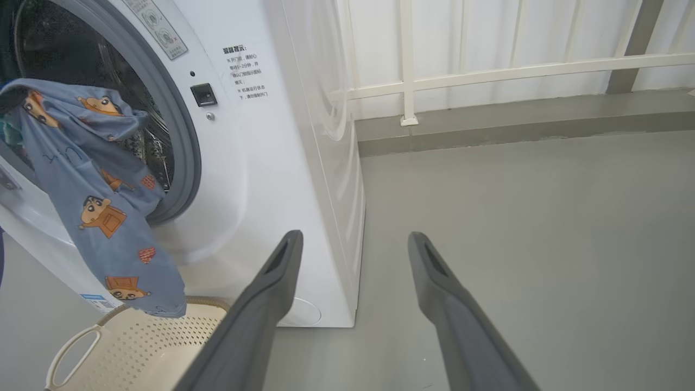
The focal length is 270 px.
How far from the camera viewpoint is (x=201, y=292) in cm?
46.3

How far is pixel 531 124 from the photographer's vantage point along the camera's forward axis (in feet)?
2.892

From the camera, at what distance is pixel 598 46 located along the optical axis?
0.833m

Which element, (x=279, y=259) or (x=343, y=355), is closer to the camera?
(x=279, y=259)

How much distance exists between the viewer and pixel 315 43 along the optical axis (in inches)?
13.32

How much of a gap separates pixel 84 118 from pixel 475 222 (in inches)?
29.25

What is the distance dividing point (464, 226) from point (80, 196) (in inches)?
27.77

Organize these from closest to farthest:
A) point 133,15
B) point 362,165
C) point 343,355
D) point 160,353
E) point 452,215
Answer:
point 133,15
point 343,355
point 160,353
point 452,215
point 362,165

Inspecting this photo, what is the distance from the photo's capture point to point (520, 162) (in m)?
0.822

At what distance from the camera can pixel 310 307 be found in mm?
456

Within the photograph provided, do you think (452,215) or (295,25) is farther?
(452,215)

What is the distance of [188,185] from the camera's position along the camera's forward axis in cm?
34.5

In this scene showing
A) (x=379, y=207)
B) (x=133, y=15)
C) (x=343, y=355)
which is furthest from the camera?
(x=379, y=207)

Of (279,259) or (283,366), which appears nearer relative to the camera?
(279,259)

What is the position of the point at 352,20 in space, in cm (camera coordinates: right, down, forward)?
(1.6, -56.1, 84.7)

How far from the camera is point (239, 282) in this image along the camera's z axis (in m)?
0.429

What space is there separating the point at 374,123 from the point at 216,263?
2.754 ft

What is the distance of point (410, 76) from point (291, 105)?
30.98 inches

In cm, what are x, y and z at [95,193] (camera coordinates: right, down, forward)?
(-28.8, 0.0, 29.3)

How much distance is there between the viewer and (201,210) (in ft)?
1.221

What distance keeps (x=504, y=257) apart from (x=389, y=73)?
0.697m

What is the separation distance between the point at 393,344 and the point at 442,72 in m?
0.874

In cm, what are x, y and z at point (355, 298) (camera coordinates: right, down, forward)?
(1.7, 20.2, 51.1)
